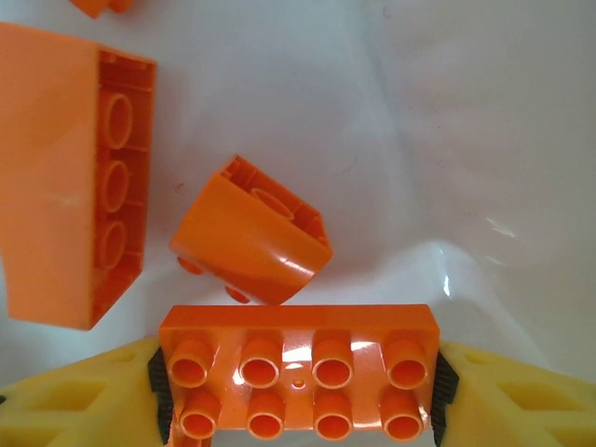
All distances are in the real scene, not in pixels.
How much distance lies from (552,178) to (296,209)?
0.266ft

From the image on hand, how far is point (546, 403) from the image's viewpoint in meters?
0.070

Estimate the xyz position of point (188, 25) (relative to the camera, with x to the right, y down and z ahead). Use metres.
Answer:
(-0.029, -0.051, 0.094)

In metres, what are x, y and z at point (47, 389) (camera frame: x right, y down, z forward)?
(-0.047, 0.031, 0.067)

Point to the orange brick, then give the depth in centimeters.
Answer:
(298,372), 8.2 centimeters

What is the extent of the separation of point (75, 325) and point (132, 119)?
0.052 meters

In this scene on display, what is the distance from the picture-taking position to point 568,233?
118 mm

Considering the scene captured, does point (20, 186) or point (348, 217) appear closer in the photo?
point (20, 186)

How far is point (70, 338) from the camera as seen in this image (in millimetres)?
120

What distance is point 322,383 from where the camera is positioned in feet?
0.255

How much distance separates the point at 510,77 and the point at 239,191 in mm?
84

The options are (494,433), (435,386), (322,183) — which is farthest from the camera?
(322,183)

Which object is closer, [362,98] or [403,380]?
[403,380]

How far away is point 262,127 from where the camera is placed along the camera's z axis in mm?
102

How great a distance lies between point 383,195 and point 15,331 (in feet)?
0.401

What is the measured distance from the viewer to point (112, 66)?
0.079 m

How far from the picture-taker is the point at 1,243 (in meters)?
0.078

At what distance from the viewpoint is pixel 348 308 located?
0.084 metres
